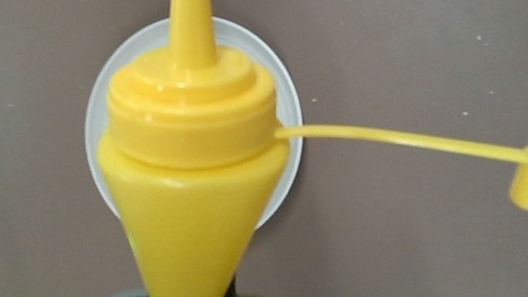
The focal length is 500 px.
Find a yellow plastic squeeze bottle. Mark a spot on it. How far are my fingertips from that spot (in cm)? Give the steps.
Where the fingertips would meet: at (202, 274), depth ≈ 16.4 cm
Yellow plastic squeeze bottle: at (193, 156), depth ≈ 9.7 cm
Forward = object depth - fingertip depth = 9.7 - 16.4 = -6.7 cm
Right of the fingertips ≈ 0.3 cm
Down from the fingertips ≈ -4.7 cm
Total distance = √(forward² + right² + down²) = √((-6.7)² + 0.3² + (-4.7)²) = 8.2 cm
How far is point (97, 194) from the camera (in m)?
0.479
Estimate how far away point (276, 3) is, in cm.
43.7
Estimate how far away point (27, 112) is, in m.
0.520
